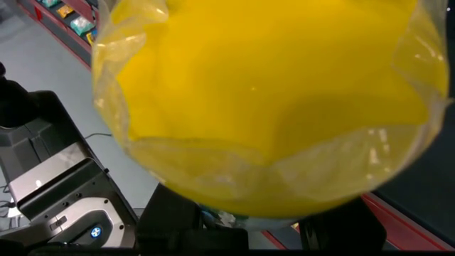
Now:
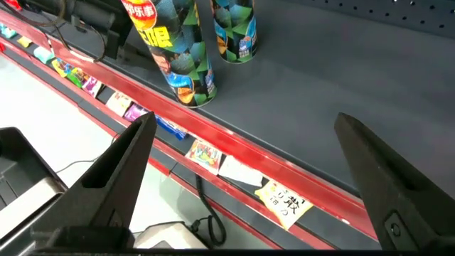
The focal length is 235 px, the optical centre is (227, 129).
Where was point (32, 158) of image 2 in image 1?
[65, 122]
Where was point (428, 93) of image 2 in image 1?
out of view
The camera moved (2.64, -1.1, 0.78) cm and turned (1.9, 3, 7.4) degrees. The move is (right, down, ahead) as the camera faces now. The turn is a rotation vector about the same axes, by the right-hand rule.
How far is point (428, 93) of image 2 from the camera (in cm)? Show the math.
In image 1: out of view, so can't triangulate
Depth: about 31.0 cm
